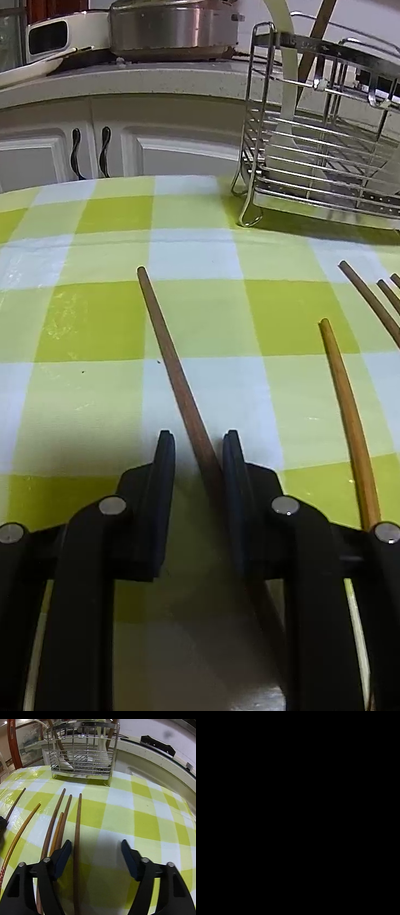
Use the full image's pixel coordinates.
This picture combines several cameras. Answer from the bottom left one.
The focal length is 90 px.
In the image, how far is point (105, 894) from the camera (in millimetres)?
86

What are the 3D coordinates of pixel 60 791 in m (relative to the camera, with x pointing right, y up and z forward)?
(-0.084, 0.056, 0.189)

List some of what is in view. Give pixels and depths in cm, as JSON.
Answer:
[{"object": "long brown chopstick", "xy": [77, 827], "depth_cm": 14.0}]

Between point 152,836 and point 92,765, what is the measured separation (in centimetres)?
17.8

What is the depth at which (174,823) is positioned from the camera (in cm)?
16.5

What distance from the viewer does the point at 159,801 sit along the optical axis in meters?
0.20

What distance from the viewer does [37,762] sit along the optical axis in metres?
0.76

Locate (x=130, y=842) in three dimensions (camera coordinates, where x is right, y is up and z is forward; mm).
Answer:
(50, -39, 133)

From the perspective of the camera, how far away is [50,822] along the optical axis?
0.14 m

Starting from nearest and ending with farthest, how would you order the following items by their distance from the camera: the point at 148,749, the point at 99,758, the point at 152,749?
the point at 99,758
the point at 148,749
the point at 152,749

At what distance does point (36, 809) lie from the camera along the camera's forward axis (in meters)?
0.15

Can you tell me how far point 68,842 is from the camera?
0.11 m

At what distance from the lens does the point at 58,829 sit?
134mm

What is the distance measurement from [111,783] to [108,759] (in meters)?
0.07

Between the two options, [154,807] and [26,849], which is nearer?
[26,849]

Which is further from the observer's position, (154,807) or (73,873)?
(154,807)

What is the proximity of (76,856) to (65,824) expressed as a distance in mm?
53

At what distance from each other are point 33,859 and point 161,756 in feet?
1.41
